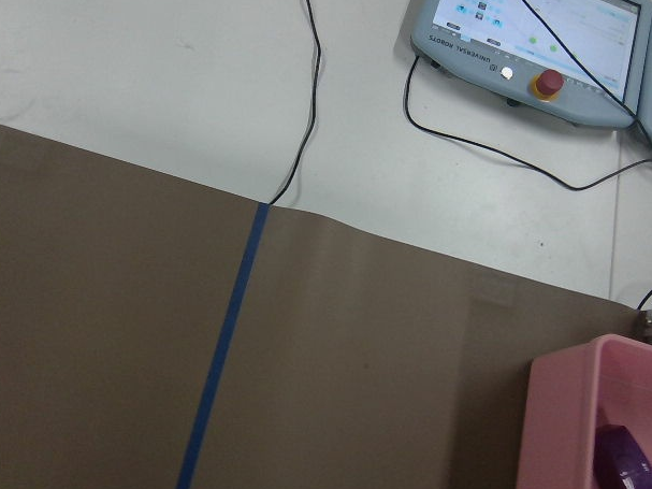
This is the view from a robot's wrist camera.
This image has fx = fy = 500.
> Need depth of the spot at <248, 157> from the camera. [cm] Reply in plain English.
57.9 centimeters from the camera.
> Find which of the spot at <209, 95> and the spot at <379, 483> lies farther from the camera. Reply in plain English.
The spot at <209, 95>, it's more distant.
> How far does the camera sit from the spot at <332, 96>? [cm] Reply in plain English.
I'd estimate 61.6 centimeters.
